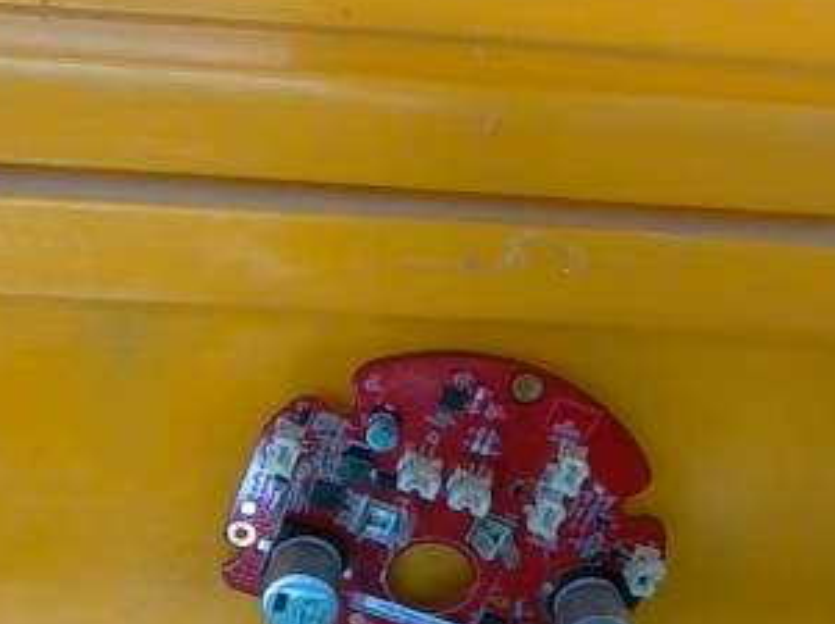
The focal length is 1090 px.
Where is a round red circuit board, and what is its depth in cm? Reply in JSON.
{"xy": [545, 478], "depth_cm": 22.5}
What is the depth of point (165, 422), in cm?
23.2
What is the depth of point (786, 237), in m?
0.161
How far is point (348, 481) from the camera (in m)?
0.228
